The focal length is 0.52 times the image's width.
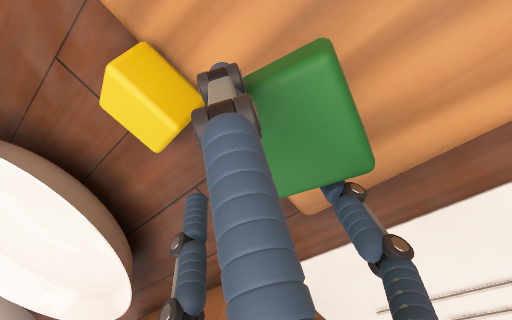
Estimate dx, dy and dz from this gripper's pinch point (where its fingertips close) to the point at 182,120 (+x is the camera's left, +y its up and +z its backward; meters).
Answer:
(0.055, 0.032, -0.045)

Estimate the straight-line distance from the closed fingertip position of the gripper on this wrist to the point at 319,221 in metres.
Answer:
0.184

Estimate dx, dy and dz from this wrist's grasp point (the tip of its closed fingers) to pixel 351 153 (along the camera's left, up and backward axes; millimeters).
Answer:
(-54, 3, 33)

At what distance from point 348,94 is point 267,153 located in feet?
0.170

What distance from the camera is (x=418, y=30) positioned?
185 mm

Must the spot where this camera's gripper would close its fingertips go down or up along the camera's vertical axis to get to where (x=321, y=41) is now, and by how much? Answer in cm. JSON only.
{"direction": "up", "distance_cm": 6.2}

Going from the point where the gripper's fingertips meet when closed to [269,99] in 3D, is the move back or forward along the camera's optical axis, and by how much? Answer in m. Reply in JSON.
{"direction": "back", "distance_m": 0.041}

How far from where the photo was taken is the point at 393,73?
0.663ft

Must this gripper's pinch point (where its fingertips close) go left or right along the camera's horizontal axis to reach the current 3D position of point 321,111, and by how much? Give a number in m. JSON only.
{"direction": "right", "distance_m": 0.036}

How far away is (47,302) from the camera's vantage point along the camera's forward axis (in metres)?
0.482

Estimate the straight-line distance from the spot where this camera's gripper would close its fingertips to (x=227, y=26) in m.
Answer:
0.109

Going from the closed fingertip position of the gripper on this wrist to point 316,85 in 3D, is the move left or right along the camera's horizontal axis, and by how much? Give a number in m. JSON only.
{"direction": "right", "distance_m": 0.032}

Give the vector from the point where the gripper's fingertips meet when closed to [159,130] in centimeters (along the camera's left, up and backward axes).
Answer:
(7.7, 2.5, -5.4)

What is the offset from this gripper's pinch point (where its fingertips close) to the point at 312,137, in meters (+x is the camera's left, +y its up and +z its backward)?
(-0.034, 0.012, 0.034)

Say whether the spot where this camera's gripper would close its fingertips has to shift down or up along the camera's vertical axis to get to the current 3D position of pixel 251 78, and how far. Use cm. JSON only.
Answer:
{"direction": "up", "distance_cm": 4.6}

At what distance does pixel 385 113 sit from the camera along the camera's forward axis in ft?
0.717

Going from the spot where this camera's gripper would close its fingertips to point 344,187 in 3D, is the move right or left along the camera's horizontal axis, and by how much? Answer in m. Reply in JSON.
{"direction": "right", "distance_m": 0.057}

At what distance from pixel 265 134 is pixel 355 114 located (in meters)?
0.046

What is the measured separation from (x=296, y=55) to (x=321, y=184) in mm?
72

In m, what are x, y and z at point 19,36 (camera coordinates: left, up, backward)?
(0.242, 0.126, -0.278)
